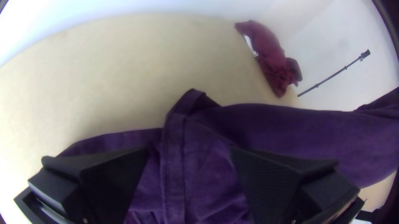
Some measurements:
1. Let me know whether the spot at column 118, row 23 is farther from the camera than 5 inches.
yes
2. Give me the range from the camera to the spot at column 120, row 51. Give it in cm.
approximately 19.1 centimetres
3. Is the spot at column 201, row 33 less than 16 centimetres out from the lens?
no
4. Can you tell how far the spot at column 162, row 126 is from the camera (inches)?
approximately 7.1 inches
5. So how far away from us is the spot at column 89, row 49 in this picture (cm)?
approximately 16.8 centimetres
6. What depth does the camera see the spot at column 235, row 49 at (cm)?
approximately 32.6 centimetres
